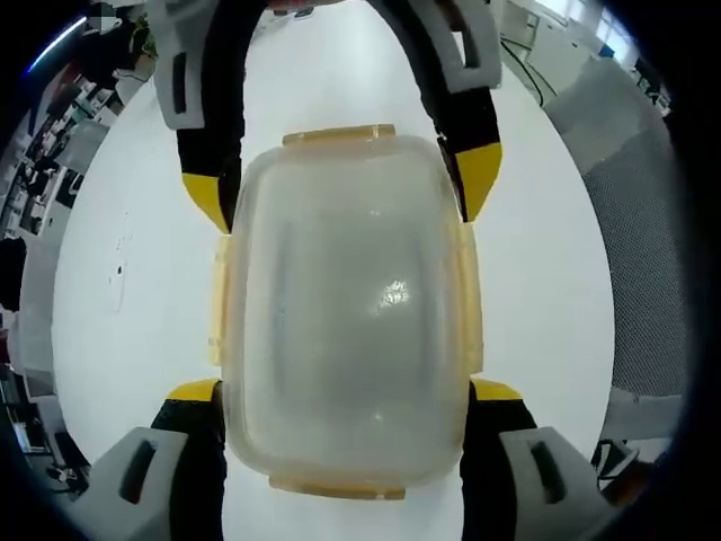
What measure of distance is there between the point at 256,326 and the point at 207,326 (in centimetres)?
8.9

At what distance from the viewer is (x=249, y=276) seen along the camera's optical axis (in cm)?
12.4

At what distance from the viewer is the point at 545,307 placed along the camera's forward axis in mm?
144

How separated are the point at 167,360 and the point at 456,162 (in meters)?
0.272

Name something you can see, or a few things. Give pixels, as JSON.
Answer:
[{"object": "side latch", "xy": [472, 304]}, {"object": "clear plastic food container", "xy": [344, 299]}, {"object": "grey mesh chair", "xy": [648, 225]}, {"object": "round white table", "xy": [124, 259]}]

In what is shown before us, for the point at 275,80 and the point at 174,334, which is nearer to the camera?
the point at 174,334

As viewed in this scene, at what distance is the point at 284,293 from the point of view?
122 millimetres

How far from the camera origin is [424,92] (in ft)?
0.216

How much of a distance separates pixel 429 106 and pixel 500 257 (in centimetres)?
13.2

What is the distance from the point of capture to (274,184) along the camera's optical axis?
0.435 feet

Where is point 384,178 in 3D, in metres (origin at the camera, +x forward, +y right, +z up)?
(0.126, 0.016, 0.052)

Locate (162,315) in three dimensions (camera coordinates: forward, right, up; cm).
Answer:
(17.8, -19.2, -4.3)

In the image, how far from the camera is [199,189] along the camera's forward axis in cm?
9.2

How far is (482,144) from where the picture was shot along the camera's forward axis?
7.2 centimetres

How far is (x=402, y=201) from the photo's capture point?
4.85 inches

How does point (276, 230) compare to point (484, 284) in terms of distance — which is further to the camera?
point (484, 284)

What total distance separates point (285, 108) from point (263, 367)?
264mm

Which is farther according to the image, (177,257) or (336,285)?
(177,257)
